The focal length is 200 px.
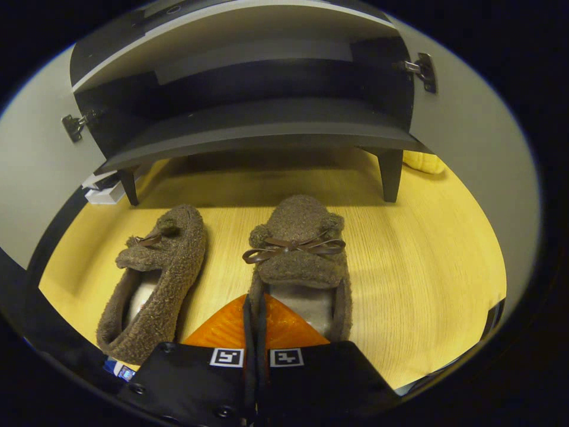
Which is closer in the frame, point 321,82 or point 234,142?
point 234,142

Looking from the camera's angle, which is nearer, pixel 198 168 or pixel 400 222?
pixel 400 222

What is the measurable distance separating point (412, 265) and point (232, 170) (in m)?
0.34

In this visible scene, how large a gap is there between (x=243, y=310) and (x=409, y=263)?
20.1 cm

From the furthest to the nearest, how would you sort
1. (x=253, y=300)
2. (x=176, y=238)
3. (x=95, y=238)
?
(x=95, y=238), (x=176, y=238), (x=253, y=300)

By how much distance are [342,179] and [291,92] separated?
26.1 centimetres

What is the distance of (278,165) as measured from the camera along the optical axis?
35.1cm

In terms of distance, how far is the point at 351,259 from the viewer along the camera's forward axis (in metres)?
0.20

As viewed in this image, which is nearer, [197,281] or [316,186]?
[197,281]

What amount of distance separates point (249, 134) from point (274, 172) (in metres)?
0.15

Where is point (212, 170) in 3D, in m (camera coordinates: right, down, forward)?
(-0.142, -0.099, 0.352)

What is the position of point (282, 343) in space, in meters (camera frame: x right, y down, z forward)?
(0.002, 0.077, 0.078)

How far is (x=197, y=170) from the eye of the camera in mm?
358

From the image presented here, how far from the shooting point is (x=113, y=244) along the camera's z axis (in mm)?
226

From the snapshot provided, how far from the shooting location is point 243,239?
0.754 feet

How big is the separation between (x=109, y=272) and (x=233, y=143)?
0.29m

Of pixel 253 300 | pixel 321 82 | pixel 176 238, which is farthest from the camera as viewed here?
pixel 321 82

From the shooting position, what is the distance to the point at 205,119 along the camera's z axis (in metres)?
0.26

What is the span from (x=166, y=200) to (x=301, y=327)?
32.2 cm

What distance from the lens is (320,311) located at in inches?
5.21

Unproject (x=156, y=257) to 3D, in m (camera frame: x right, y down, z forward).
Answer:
(-0.116, 0.046, 0.141)

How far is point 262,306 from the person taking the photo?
115mm

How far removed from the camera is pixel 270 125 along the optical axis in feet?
0.65
